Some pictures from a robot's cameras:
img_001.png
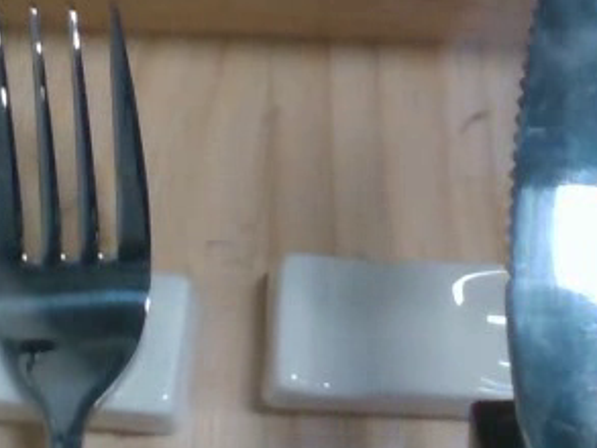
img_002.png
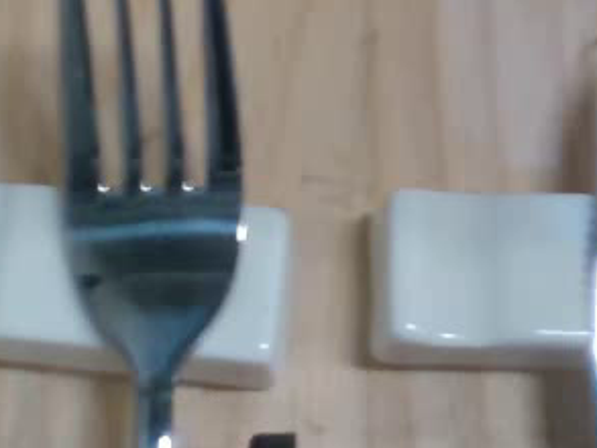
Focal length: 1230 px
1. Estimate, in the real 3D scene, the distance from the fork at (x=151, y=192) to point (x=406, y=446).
6.9cm.
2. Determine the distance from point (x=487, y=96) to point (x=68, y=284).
9.7cm.
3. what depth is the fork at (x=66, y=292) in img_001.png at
25.1cm.
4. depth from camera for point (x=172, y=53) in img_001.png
29.8cm.
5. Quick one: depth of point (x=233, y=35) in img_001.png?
29.8cm.
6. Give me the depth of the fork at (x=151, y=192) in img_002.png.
22.5cm.
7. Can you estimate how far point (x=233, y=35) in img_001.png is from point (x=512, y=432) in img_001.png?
15.6cm.
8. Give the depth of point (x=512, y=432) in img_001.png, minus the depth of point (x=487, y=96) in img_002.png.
-9.3cm.
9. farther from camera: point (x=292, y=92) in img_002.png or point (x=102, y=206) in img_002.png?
Point (x=292, y=92) in img_002.png.
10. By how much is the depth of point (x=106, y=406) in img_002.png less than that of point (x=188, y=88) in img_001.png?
6.0cm.
